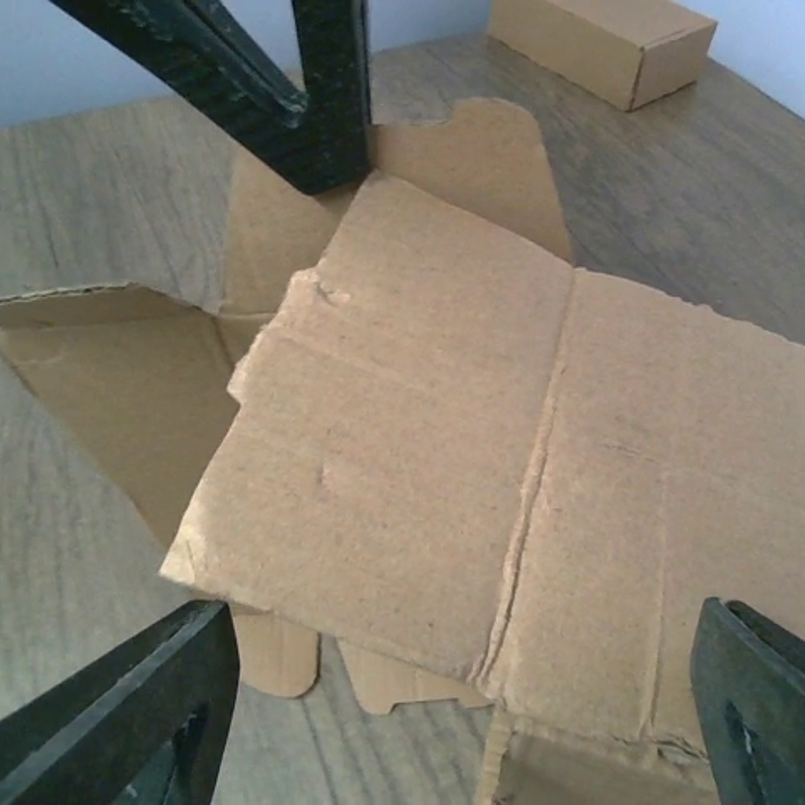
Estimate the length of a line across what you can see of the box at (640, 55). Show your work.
Physical span ≈ 15.8 cm
Edge pixels: (524, 55), (705, 55)
Apparent span = 705 - 524 = 181 px
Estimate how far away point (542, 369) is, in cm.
12.0
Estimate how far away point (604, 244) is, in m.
0.45
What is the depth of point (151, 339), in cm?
15.1
